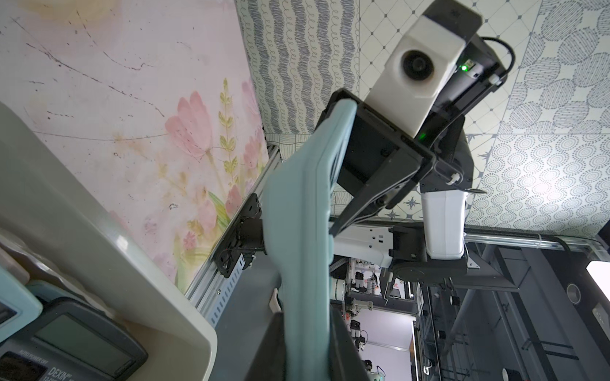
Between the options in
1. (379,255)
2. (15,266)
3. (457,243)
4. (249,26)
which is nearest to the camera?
(15,266)

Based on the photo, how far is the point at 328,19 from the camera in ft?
1.849

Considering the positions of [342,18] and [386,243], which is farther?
[342,18]

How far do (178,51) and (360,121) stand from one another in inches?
13.35

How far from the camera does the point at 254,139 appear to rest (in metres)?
0.638

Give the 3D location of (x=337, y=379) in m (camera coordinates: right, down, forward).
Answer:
(0.009, 0.047, 0.067)

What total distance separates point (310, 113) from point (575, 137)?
0.647 m

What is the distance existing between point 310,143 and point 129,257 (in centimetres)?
14.9

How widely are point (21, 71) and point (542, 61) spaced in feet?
2.700

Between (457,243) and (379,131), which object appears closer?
(379,131)

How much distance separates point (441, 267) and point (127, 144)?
0.511m

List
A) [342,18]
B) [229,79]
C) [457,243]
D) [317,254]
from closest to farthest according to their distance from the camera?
[317,254]
[457,243]
[229,79]
[342,18]

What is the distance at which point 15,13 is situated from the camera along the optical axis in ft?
0.684

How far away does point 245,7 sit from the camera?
23.29 inches

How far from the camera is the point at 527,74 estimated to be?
1.744 feet

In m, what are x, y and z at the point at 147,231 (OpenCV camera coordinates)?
(-0.221, 0.054, 0.347)

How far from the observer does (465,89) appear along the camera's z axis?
9.21 inches

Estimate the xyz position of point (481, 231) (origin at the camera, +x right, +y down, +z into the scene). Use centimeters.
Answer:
(57.4, 12.3, 80.0)

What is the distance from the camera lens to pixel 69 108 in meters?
0.249

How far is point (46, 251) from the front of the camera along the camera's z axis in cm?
19.3

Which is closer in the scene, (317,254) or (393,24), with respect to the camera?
(317,254)

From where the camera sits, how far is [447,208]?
357 millimetres

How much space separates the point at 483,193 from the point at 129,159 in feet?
2.825
